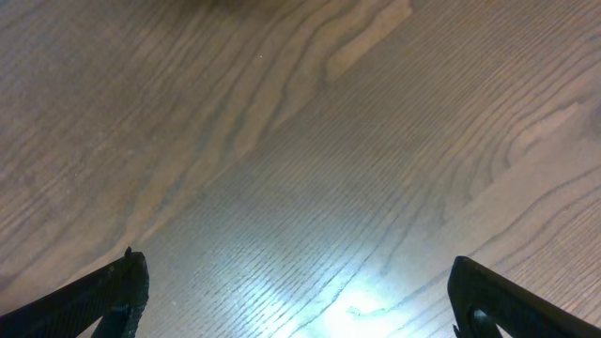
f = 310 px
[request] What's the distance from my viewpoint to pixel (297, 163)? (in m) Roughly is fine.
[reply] 0.28 m
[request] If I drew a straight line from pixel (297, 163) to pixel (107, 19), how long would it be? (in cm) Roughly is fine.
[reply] 20 cm
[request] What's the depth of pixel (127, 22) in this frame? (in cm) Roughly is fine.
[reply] 25 cm
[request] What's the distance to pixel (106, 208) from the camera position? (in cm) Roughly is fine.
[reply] 27 cm
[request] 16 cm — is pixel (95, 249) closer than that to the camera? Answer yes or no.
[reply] no
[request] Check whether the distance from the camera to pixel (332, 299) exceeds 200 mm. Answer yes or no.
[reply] yes
